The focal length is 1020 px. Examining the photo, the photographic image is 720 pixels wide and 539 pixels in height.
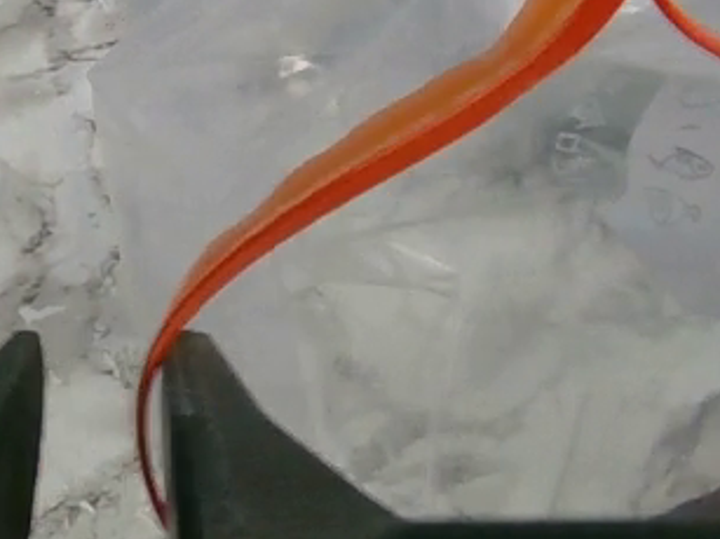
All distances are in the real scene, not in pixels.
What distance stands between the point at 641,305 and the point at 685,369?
4.8 centimetres

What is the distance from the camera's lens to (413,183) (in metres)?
0.485

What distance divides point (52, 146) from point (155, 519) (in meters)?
0.152

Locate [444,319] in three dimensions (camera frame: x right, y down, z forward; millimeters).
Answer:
(37, 23, 493)

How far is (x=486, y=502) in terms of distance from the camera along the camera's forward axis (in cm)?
50.5

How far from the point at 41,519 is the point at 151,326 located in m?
0.085

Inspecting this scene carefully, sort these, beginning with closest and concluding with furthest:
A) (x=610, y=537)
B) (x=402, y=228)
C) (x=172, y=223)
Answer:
(x=610, y=537), (x=172, y=223), (x=402, y=228)

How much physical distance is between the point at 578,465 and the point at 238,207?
9.15 inches

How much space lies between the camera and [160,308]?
40.1 centimetres

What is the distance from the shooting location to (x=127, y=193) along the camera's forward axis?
15.53 inches

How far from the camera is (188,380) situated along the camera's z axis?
11.6 centimetres

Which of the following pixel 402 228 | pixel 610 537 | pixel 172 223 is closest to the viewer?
pixel 610 537

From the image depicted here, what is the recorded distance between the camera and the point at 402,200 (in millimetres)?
479

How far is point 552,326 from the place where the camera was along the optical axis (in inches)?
21.08

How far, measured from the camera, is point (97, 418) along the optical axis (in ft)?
1.260

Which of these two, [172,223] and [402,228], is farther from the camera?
[402,228]

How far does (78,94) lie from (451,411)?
22.9 centimetres

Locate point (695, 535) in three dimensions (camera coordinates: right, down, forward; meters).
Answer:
(0.011, 0.009, 0.038)

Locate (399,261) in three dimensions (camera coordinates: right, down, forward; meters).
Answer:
(0.016, -0.004, 0.478)

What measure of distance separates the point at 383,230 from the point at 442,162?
1.93 inches

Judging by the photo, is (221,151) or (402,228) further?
(402,228)

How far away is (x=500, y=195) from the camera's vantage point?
518 mm
